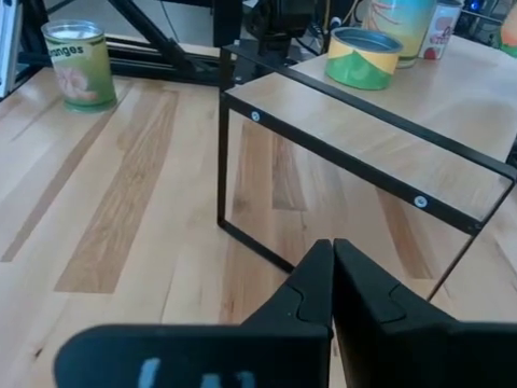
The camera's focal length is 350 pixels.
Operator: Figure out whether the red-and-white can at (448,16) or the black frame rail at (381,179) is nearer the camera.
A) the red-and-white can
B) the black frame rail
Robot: B
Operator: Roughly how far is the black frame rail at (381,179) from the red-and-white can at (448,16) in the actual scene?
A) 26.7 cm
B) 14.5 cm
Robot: A
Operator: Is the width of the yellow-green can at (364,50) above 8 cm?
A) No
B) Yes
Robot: A
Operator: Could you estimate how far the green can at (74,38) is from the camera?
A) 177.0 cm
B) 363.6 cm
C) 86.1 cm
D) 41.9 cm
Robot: D
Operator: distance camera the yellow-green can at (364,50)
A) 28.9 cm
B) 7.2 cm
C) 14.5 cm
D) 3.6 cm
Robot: A
